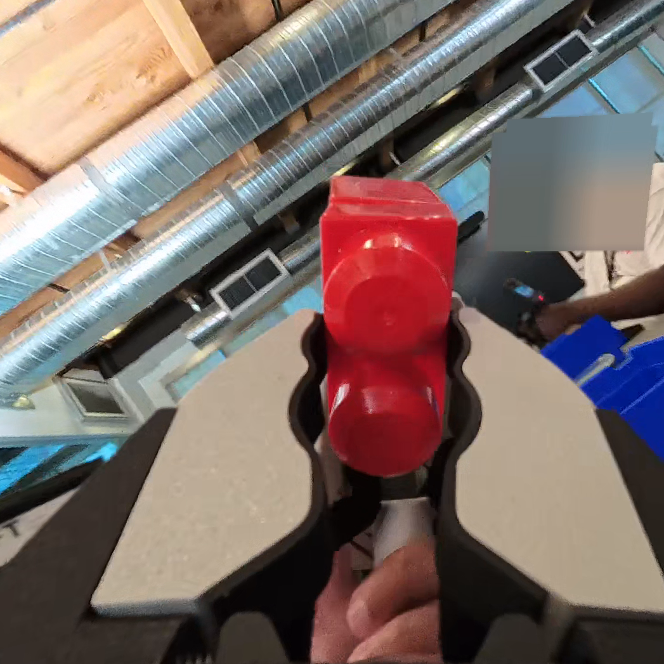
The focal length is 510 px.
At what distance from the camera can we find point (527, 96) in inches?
193.01

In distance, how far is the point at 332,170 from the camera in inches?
153.44

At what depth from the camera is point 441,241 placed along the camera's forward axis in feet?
0.383

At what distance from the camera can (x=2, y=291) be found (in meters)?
3.048

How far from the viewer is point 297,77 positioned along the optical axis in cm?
300.0

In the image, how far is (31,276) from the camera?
10.116 feet

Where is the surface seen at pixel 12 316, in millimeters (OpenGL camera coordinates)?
(-2273, 90, -4018)

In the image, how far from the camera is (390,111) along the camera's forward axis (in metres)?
3.735

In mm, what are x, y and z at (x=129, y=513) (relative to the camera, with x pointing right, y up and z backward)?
(-28, -26, -75)

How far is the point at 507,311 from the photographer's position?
3993 millimetres

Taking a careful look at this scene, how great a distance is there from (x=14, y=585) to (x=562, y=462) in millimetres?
78

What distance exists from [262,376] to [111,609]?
0.048 m

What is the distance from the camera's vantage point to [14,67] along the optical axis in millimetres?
2779

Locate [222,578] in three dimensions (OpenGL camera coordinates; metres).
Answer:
(-0.013, -0.031, -0.065)
